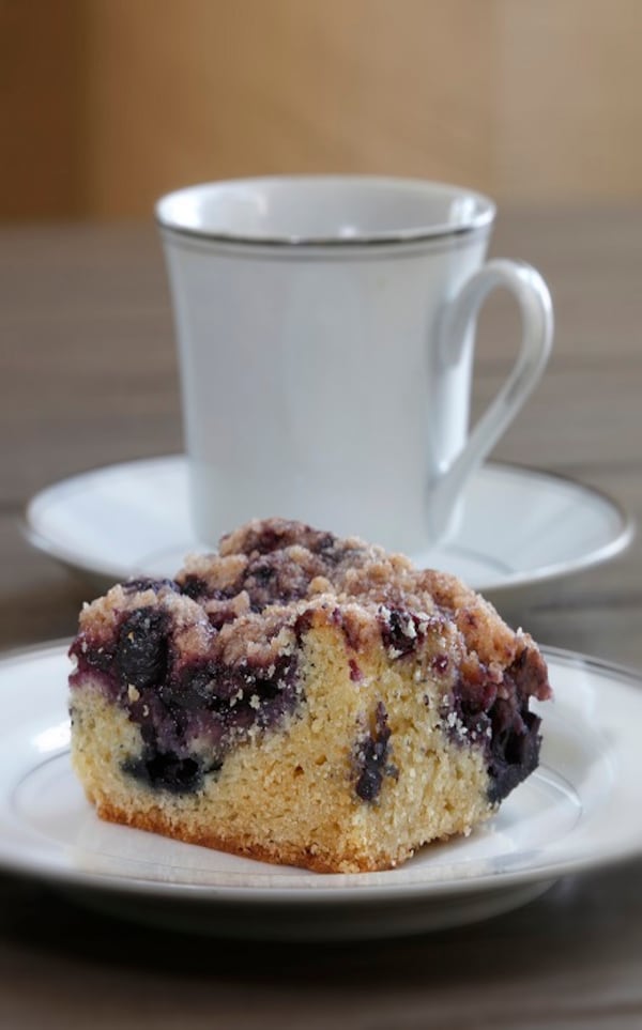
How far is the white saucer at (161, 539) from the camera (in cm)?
56.7
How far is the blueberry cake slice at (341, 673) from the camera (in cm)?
41.1
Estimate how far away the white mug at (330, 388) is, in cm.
54.7
